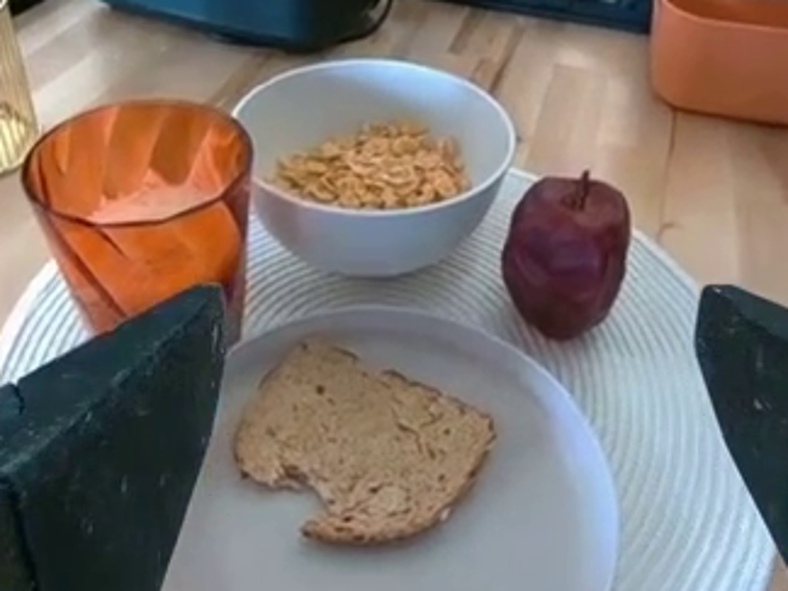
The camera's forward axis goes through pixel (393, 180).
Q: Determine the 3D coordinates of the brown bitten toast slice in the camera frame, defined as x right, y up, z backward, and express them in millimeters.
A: (-18, -105, -328)
